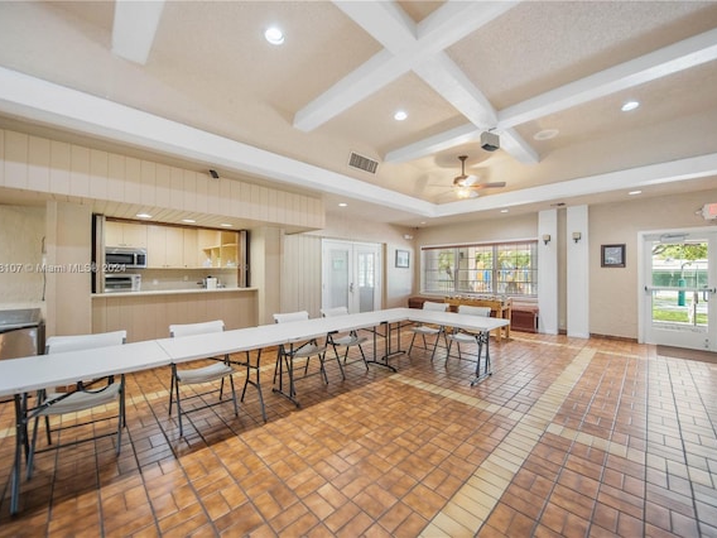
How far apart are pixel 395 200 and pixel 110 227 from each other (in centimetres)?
522

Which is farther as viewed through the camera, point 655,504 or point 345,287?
point 345,287

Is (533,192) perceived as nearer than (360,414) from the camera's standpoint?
No

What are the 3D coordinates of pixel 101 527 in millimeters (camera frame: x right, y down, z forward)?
(-1360, 1371, 1684)

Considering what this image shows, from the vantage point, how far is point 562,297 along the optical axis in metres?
6.32

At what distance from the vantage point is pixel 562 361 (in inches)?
177

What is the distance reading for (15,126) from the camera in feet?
9.19

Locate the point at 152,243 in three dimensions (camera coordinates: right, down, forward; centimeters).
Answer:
(-396, -50, 607)

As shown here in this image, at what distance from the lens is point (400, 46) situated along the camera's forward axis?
7.58ft

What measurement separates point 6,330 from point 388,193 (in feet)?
17.4

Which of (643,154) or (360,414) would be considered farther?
(643,154)

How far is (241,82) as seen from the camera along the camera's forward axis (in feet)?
10.5

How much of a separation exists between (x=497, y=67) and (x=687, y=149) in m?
3.36

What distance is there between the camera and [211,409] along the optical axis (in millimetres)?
3049

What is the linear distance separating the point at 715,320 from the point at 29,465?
27.9ft

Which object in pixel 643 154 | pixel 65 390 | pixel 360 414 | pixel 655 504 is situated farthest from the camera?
pixel 643 154

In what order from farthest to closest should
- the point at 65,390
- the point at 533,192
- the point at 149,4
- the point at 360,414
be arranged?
the point at 533,192 > the point at 65,390 > the point at 360,414 > the point at 149,4

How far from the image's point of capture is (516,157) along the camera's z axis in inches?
181

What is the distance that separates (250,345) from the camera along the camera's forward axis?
268cm

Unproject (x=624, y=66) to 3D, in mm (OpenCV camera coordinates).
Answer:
(2420, -1843, 2713)

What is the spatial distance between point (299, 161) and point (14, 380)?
11.5ft

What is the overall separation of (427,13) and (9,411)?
16.6 feet

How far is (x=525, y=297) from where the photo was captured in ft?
23.2
